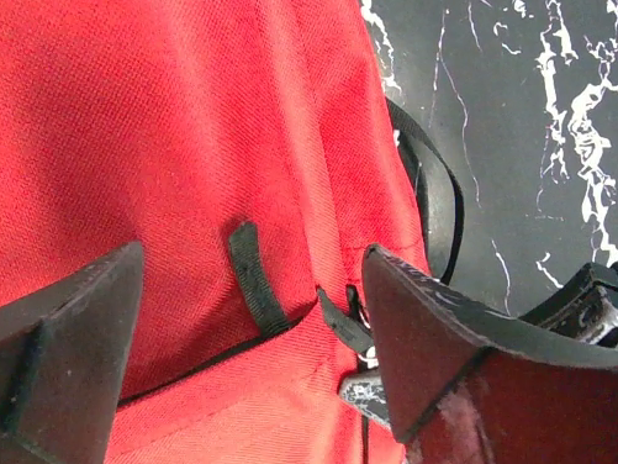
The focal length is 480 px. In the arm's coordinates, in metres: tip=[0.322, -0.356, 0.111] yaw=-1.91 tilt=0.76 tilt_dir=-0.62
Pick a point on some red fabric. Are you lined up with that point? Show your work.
Red fabric: pixel (109, 77)
Spot straight below the gripper: (237, 240)
Offset right in the picture: about -0.041 m
Offset up in the picture: about 0.053 m
Picture right, in the arm's axes = (cos(yaw), sin(yaw)) = (cos(-1.91), sin(-1.91)) = (-0.333, -0.943)
Picture up, in the arm's axes = (-sin(yaw), cos(yaw)) = (0.943, -0.333)
Move = offset right * picture right + offset up * picture up = -0.041 * (-0.333, -0.943) + 0.053 * (0.943, -0.333) = (0.064, 0.021) m
New position = tip + move = (0.322, -0.356) + (0.064, 0.021) = (0.386, -0.335) m
Length of the move = sqrt(0.064^2 + 0.021^2) = 0.067 m
Lined up (within 0.02 m)? 0.067 >= 0.02, so no
